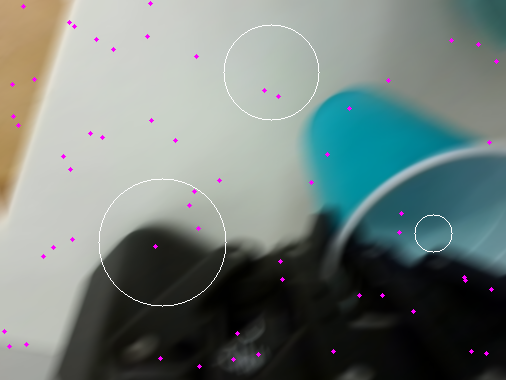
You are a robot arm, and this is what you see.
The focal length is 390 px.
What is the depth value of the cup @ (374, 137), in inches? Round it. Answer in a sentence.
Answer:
Looking through the camera, the cup @ (374, 137) is about 6 in away.
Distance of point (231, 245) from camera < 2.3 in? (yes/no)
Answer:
no
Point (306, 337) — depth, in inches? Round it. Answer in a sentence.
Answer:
The distance between the lens and point (306, 337) is 3 in.
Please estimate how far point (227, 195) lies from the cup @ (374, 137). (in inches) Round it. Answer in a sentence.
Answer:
Between point (227, 195) and the cup @ (374, 137), the distance is 8 in.
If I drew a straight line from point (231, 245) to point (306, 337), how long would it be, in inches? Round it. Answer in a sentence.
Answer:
A straight line from point (231, 245) to point (306, 337) would be 2 in long.
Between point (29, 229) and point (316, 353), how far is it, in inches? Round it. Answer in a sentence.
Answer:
The distance separating point (316, 353) and point (29, 229) is roughly 13 in.
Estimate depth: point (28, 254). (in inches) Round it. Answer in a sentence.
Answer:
The depth of point (28, 254) is 14 in.
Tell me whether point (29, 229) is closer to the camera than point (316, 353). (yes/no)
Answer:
no
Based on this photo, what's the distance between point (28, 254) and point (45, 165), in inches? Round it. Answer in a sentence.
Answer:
The 3D distance between point (28, 254) and point (45, 165) comes to 4 in.
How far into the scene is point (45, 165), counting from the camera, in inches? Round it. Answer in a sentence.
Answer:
The range from the camera to point (45, 165) is 12 in.
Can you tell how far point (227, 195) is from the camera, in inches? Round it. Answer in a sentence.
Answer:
From the look of it, point (227, 195) is 13 in from the camera.
